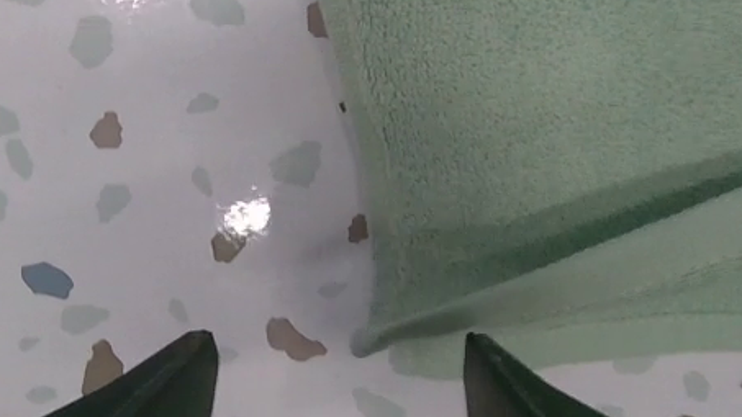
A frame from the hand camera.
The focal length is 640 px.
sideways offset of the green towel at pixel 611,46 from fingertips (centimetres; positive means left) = -6.7
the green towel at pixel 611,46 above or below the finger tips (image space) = above
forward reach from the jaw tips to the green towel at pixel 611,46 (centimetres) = 5.7
